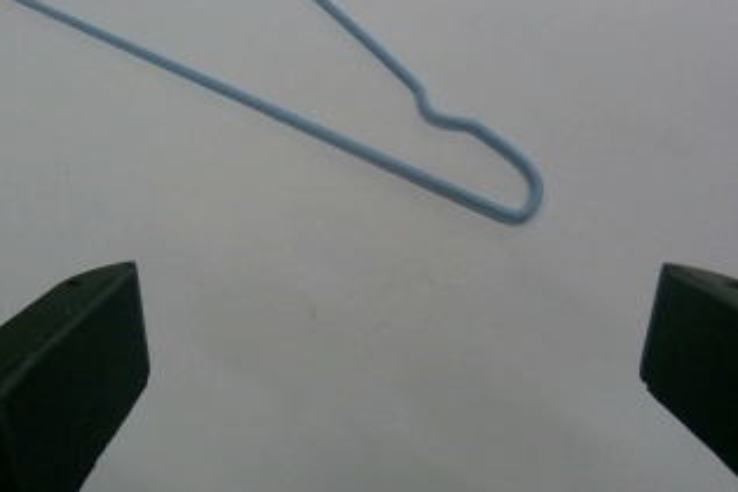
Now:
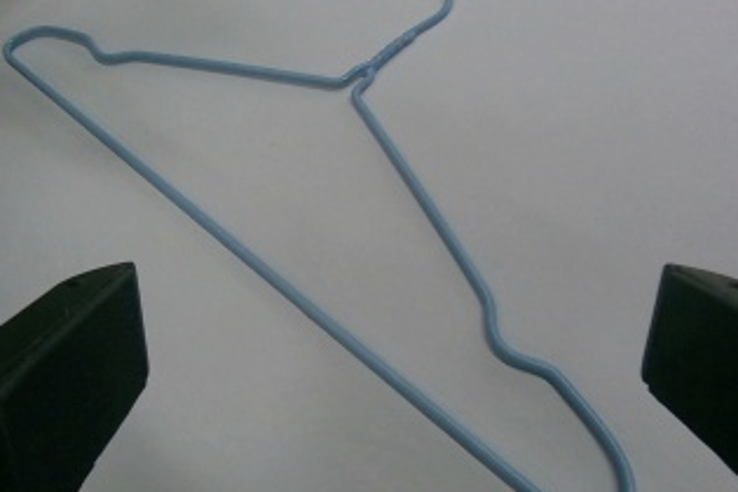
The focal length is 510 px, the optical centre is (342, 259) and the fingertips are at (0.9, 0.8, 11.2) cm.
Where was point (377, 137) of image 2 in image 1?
[320, 2]
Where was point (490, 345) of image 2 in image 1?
[424, 117]
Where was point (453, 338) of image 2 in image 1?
[395, 117]
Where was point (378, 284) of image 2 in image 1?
[331, 92]
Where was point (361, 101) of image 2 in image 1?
out of view
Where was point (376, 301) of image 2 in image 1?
[331, 103]
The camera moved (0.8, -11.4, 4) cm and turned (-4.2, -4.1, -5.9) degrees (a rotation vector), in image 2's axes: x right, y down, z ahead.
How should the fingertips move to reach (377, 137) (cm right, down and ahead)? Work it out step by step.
In image 1: (320, 2)
Lens distortion: small
Corrected for the turn = (320, 2) rotated by (4.2, 4.1, 5.9) degrees = (386, -46)
Parallax in y = -46 − 137 = -183 px
Pixels from centre = -46 − 259 = -305 px
Depth = (focal length × move down − pixels from centre × move ahead) / parallax = (510 × (-11.4) − (-305) × 4) / (-183) = (-5814 − (-1220)) / (-183) = -4594 / (-183) = 25.1 cm
Right of the camera = (x − centre x) × depth / focal length = (377 − 342) × 25.1 / 510 = 1.7 cm
Down from the camera = (y − centre y) × depth / focal length = (137 − 259) × 25.1 / 510 = -6.0 cm
From the fingertips = (right, down, depth) − fingertips = (1.7, -6.0, 25.1) − (0.9, 0.8, 11.2) = (0.8, -6.8, 13.9) cm
Between the fingers? no
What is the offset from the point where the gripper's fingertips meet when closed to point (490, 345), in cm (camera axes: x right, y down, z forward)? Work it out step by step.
In image 1: (424, 117)
Lens distortion: small
Corrected for the turn = (424, 117) rotated by (4.2, 4.1, 5.9) degrees = (481, 85)
Parallax in y = 85 − 345 = -260 px
Pixels from centre = 85 − 259 = -174 px
Depth = (focal length × move down − pixels from centre × move ahead) / parallax = (510 × (-11.4) − (-174) × 4) / (-260) = (-5814 − (-696)) / (-260) = -5118 / (-260) = 19.7 cm
Right of the camera = (x − centre x) × depth / focal length = (490 − 342) × 19.7 / 510 = 5.7 cm
Down from the camera = (y − centre y) × depth / focal length = (345 − 259) × 19.7 / 510 = 3.3 cm
From the fingertips = (right, down, depth) − fingertips = (5.7, 3.3, 19.7) − (0.9, 0.8, 11.2) = (4.8, 2.5, 8.5) cm
Between the fingers? no
